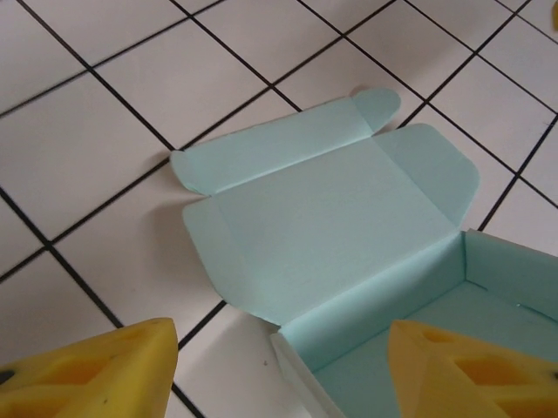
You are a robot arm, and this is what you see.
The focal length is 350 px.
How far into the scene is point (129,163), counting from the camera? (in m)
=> It's roughly 0.239 m from the lens.
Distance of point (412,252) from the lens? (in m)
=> Approximately 0.241 m.
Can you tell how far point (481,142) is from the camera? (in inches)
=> It's roughly 11.9 in from the lens.
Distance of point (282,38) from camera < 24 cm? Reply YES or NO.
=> NO.
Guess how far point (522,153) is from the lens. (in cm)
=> Estimated at 30.5 cm.
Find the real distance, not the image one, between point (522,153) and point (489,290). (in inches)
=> approx 5.8 in
